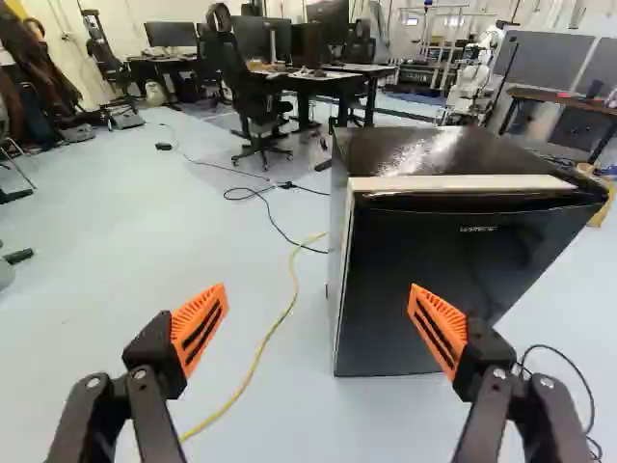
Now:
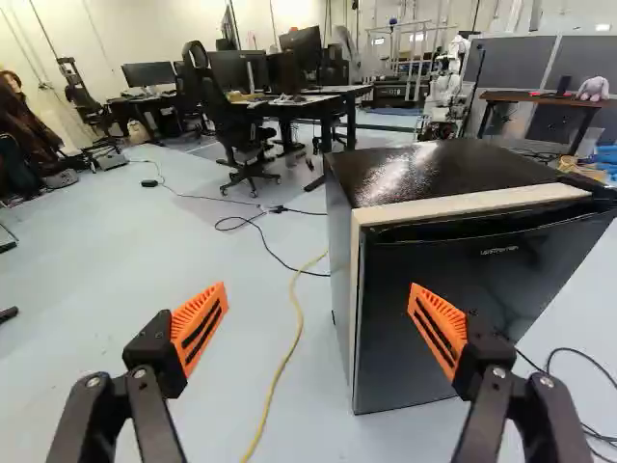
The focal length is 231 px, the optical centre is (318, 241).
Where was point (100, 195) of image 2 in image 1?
[115, 153]
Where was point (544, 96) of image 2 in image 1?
[572, 99]
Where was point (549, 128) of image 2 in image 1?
[573, 133]
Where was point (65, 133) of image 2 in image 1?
[84, 88]
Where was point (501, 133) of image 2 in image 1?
[524, 133]
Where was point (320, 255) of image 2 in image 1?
[321, 232]
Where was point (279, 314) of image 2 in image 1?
[276, 282]
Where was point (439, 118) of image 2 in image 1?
[461, 109]
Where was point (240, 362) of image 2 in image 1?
[236, 319]
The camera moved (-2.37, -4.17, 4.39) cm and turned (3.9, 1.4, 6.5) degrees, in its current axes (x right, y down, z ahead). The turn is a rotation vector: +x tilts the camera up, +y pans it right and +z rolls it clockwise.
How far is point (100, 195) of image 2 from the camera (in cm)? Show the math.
In image 1: (115, 153)
Lens distortion: small
With the camera's turn undone = (115, 153) rotated by (-3.9, -1.4, -6.5) degrees = (101, 192)
Disparity in y = 192 - 195 = -3 px, too small to triangulate
Depth: about 263.4 cm
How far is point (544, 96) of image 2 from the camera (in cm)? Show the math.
In image 1: (572, 99)
Lens distortion: too large to triangulate
Depth: about 221.5 cm
